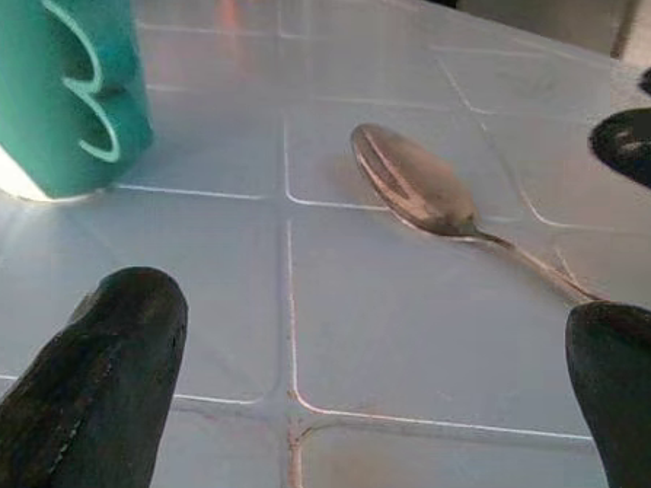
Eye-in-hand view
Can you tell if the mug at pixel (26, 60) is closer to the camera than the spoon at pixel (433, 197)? Yes
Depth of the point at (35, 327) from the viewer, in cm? 19.4
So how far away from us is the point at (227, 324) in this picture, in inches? 7.7
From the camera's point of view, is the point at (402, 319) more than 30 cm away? No
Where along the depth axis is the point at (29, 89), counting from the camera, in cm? 20.4
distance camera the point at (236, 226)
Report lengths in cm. 24.0
